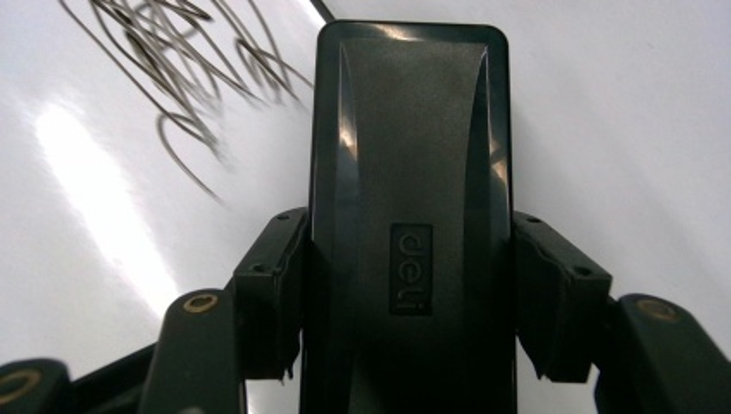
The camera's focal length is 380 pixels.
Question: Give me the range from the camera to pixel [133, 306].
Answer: 4.3 in

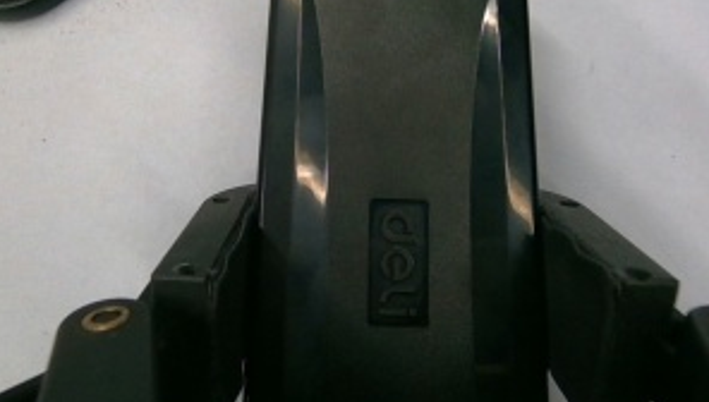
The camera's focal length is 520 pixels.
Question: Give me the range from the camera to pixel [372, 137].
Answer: 3.2 in

